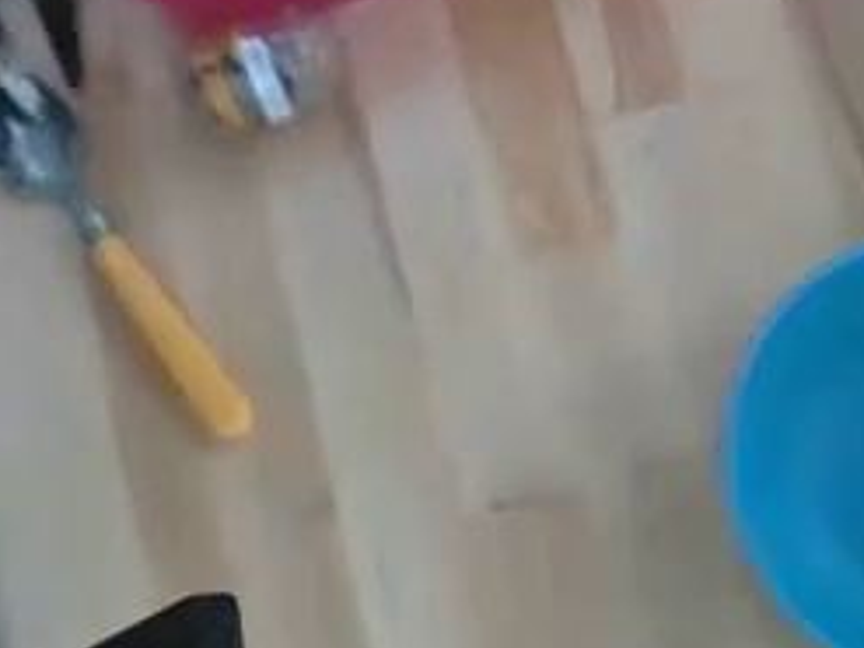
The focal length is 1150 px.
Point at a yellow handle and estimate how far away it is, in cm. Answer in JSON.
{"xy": [190, 362], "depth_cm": 43.9}
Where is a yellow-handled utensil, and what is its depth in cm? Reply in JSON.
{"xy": [19, 120], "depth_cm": 45.3}
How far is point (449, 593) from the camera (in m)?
0.42
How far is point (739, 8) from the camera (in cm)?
46.7
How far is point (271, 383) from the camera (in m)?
0.44
